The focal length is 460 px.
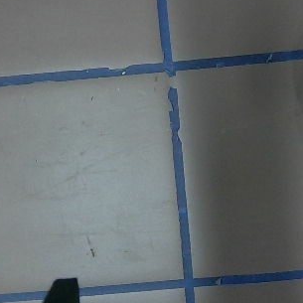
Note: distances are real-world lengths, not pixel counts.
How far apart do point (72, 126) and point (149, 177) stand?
0.323ft

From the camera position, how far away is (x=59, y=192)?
1.671 ft

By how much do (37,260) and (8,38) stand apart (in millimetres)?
242

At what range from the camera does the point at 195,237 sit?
1.670 ft

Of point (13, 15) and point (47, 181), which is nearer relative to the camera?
point (13, 15)

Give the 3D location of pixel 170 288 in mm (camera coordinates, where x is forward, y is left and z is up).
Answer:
(523, -21, -152)

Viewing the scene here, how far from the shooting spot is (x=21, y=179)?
0.509 meters

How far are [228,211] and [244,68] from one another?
15.4 cm

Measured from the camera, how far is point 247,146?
48.6cm

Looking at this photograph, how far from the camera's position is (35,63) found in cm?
48.4

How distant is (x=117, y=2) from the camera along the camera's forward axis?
18.34 inches

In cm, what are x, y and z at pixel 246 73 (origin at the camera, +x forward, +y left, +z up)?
(47.1, -9.9, 8.1)

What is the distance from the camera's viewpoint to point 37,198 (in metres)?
0.512

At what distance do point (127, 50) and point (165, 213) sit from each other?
180 millimetres

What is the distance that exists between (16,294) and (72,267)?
0.071 m

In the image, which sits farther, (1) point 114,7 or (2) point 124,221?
(2) point 124,221

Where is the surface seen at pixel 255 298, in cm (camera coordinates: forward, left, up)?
(51.8, -11.6, -16.3)

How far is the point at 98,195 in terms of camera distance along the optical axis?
507 millimetres

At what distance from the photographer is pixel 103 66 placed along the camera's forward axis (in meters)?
0.480

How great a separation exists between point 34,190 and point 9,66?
13.4 cm
